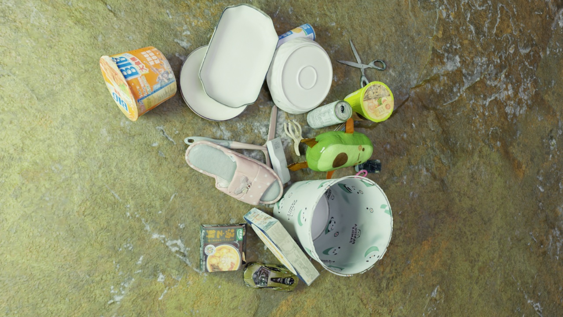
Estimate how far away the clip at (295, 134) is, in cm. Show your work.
Opposite edges: (284, 123), (300, 155)
Actual span parallel to the image plane ~ 10.0 cm
Span in the image = sqrt((300 - 284)**2 + (155 - 123)**2) = 36 px
Focal length ~ 400 px
Depth = focal length * actual span / span in the image = 400 * 10.0 / 36 = 111.1 cm
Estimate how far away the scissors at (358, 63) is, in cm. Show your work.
Opposite edges: (350, 39), (378, 70)
Actual span parallel to the image plane ~ 12.5 cm
Span in the image = sqrt((378 - 350)**2 + (70 - 39)**2) = 42 px
Depth = focal length * actual span / span in the image = 400 * 12.5 / 42 = 119.0 cm
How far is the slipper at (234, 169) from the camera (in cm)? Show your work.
Opposite edges: (185, 153), (281, 194)
Actual span parallel to the image plane ~ 26.5 cm
Span in the image = sqrt((281 - 185)**2 + (194 - 153)**2) = 104 px
Depth = focal length * actual span / span in the image = 400 * 26.5 / 104 = 101.9 cm
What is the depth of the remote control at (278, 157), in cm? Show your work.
Opposite edges: (272, 139), (284, 184)
Actual span parallel to the image plane ~ 12.7 cm
Span in the image = sqrt((284 - 272)**2 + (184 - 139)**2) = 47 px
Depth = focal length * actual span / span in the image = 400 * 12.7 / 47 = 108.1 cm
